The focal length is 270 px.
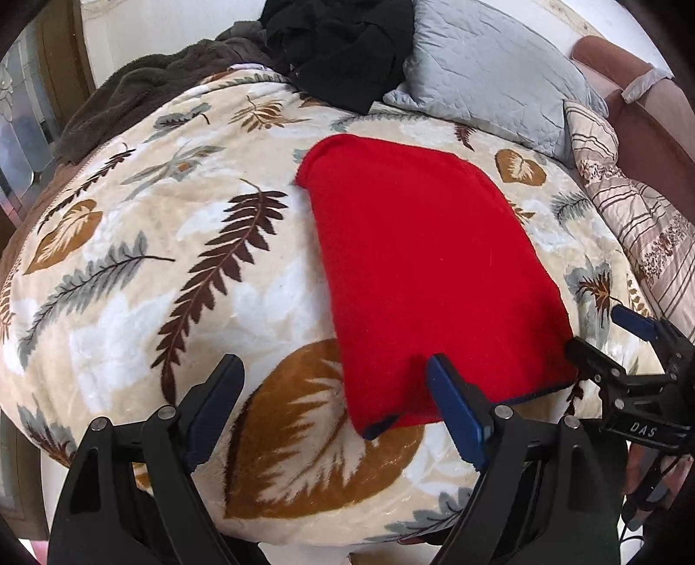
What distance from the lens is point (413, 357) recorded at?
0.410 feet

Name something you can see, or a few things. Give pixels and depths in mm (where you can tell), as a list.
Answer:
- grey quilted pillow (495, 83): 357 mm
- dark brown throw (143, 100): 376 mm
- striped pillow (643, 217)
- leaf-patterned blanket (183, 261): 205 mm

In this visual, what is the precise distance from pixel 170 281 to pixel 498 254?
256 millimetres

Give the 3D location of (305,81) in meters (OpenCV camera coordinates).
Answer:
(-0.058, -0.398, 0.414)

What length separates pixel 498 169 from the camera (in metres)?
0.352

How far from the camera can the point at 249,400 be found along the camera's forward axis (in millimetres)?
154

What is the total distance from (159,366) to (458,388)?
0.186 metres

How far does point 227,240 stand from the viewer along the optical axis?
0.222m

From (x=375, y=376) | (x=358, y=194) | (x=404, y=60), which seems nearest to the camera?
(x=375, y=376)

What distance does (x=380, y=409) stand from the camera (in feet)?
0.376

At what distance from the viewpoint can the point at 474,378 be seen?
121 mm

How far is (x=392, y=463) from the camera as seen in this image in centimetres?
14.3

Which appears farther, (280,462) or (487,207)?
(487,207)

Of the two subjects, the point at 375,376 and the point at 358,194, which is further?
the point at 358,194

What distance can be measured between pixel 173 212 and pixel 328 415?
0.237 meters

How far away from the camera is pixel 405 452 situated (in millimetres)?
147

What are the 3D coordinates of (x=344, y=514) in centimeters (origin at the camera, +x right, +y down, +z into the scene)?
(0.6, 15.1, 12.7)

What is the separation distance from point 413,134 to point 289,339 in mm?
379
